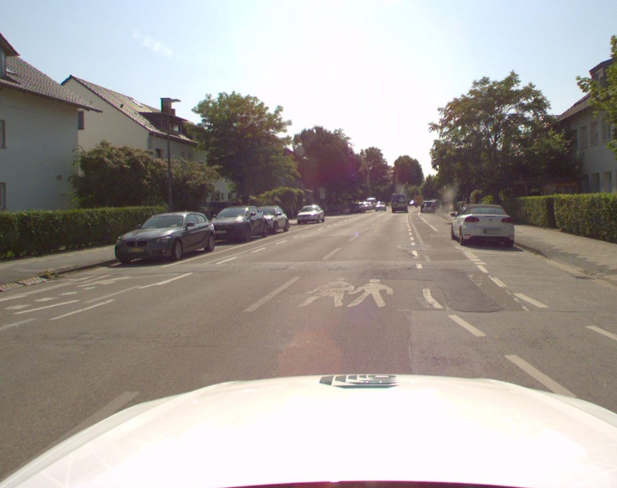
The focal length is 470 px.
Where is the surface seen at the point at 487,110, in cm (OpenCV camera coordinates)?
(1248, -915, 3071)

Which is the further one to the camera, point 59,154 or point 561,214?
point 59,154

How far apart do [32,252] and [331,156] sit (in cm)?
5207

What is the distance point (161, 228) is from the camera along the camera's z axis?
1446 centimetres

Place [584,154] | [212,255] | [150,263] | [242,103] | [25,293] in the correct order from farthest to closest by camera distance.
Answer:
[242,103] → [584,154] → [212,255] → [150,263] → [25,293]

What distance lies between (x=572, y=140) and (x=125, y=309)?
31103 mm

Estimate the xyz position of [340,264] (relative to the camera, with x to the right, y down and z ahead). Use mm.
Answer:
(823, 452, 11120)

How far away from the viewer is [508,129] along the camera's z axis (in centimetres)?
3055

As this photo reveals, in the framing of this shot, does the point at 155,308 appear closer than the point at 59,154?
Yes

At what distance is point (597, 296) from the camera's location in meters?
6.79

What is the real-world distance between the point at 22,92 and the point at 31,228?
9310 millimetres

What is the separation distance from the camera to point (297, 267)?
1103 centimetres

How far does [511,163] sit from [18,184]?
2798cm

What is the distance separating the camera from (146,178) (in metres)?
25.2

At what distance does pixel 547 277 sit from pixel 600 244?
233 inches

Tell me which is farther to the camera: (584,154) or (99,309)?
(584,154)

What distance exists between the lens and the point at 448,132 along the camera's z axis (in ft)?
117

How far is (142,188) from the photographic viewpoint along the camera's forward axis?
24.8 metres

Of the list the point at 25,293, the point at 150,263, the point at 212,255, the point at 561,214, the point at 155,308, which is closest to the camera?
the point at 155,308

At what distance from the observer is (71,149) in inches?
984

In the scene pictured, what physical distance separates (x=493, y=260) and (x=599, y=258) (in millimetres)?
2710

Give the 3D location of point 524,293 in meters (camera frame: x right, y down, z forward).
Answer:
(3.36, 0.75, 7.04)

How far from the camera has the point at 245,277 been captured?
32.1 feet
